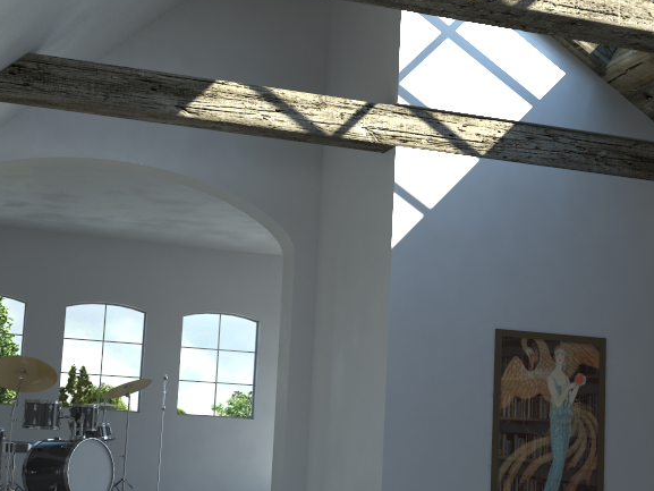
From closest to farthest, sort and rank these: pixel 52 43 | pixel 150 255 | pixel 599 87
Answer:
pixel 52 43, pixel 599 87, pixel 150 255

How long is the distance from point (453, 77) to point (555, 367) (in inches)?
71.4

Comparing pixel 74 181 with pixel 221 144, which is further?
pixel 74 181

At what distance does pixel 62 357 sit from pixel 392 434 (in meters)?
6.68

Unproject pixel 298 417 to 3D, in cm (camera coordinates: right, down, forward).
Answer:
(-19, 117, 676)

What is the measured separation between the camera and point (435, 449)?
224 inches

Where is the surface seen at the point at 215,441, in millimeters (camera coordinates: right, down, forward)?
(-1309, 2317, 11725)

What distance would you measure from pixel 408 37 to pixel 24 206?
17.7 ft

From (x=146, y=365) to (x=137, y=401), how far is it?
1.46ft

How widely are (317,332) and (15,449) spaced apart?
4.19 metres

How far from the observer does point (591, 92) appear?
20.9ft

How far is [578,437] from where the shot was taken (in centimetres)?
600

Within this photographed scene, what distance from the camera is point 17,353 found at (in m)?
11.2

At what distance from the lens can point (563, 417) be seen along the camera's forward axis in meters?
5.99

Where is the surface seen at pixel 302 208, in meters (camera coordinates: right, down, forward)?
(-0.17, -0.26, 6.98)

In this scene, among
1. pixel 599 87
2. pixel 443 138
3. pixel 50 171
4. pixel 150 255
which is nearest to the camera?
pixel 443 138

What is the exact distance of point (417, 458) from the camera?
5.64m

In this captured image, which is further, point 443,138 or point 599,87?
point 599,87

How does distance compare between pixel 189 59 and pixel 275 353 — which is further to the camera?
pixel 275 353

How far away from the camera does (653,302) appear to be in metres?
6.32

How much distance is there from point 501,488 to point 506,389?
56 cm

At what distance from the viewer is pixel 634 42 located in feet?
13.9

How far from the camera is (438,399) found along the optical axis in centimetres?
574
